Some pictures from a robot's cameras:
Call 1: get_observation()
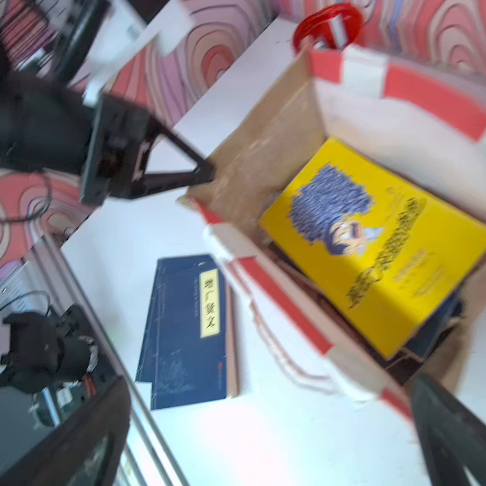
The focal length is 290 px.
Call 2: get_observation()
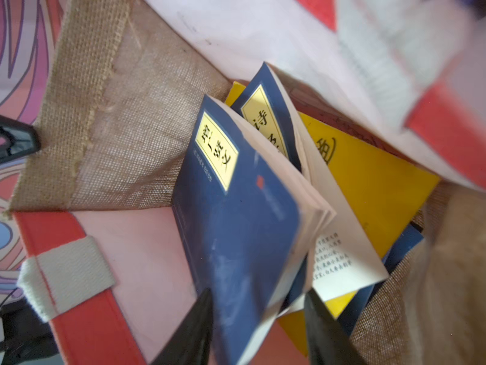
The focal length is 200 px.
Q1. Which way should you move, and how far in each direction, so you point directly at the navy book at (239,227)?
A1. left 12 millimetres, up 13 millimetres

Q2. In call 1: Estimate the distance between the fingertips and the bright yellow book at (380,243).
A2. about 248 millimetres

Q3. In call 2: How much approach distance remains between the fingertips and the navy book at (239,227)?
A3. about 33 millimetres

